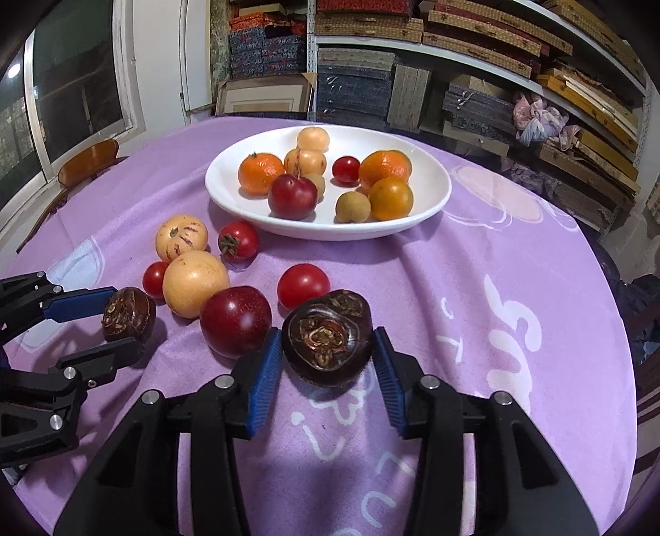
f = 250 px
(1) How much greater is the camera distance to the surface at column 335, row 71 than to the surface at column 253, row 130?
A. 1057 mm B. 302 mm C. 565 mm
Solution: C.
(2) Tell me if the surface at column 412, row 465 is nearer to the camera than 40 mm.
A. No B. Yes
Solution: A.
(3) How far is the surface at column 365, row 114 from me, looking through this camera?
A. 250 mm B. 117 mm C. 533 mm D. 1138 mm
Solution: D.
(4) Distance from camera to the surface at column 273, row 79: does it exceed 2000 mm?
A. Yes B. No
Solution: B.
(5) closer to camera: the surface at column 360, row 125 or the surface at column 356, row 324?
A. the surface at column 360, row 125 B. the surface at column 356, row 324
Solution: B.
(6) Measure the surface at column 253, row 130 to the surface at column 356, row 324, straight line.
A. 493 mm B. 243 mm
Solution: A.
